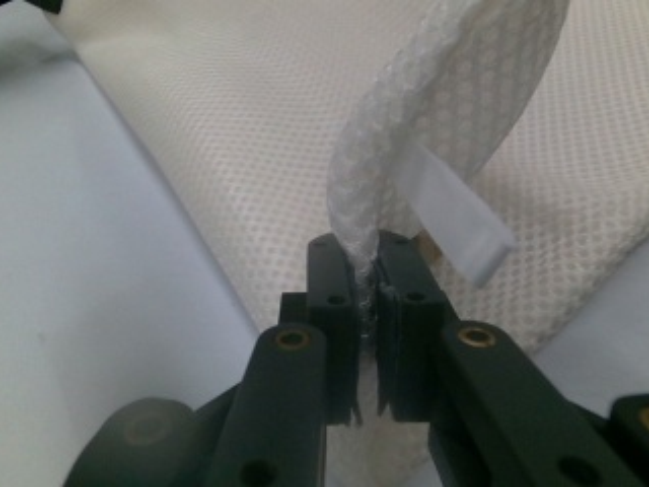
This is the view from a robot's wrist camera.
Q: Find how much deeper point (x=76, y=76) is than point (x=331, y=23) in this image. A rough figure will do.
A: 5 centimeters.
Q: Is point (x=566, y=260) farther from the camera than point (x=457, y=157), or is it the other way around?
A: Point (x=566, y=260).
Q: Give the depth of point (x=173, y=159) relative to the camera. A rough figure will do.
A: 20 centimeters.
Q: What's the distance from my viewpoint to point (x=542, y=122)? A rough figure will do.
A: 19 centimeters.
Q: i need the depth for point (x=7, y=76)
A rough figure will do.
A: 34 centimeters.
